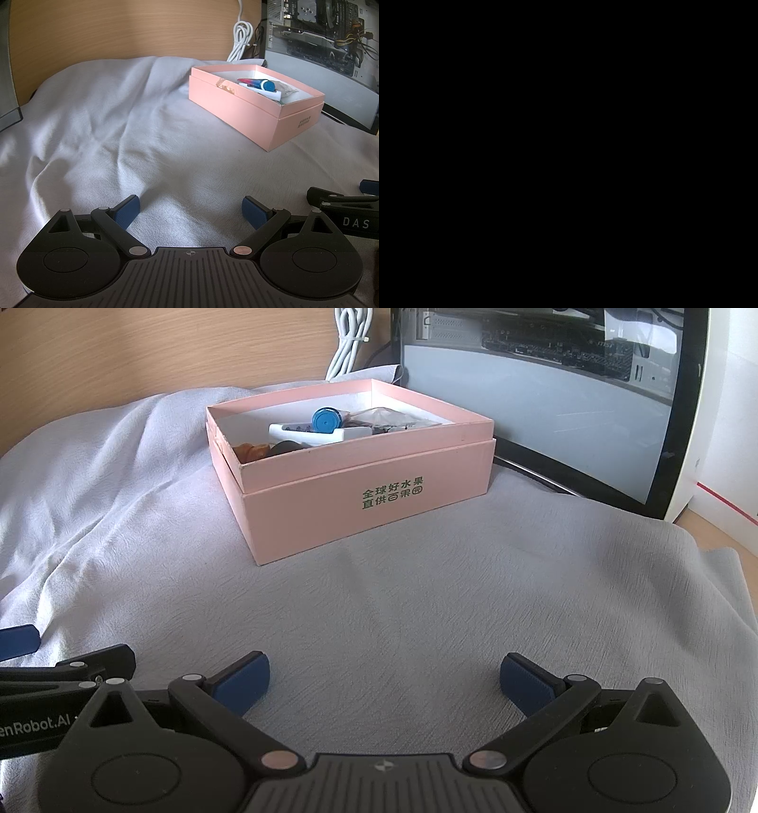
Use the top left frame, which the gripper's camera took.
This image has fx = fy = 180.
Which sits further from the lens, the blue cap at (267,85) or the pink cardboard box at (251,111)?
the blue cap
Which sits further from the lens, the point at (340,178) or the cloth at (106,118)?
the cloth at (106,118)
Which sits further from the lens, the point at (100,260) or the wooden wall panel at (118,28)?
the wooden wall panel at (118,28)
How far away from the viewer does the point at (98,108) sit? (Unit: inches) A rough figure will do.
10 in
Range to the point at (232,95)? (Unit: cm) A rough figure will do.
24 cm
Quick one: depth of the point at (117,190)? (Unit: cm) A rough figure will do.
17 cm
